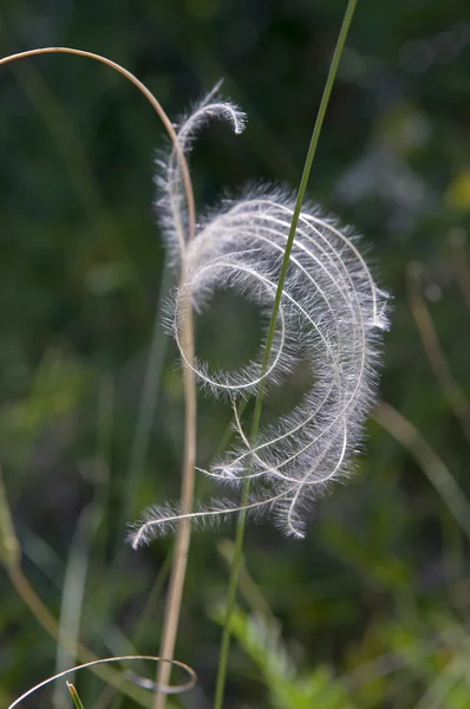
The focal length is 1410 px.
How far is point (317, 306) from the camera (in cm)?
47.4
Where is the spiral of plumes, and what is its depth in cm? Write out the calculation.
Location: (305, 332)
Edges: (276, 524), (291, 197)
Apparent span = sqrt((291 - 276)**2 + (524 - 197)**2) = 327 px
Actual span ~ 11.0 cm
Distance from the camera = focal length * actual span / apparent span = 1410 * 11.0 / 327 = 47.4 cm
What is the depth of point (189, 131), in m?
0.526
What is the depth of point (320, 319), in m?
0.471
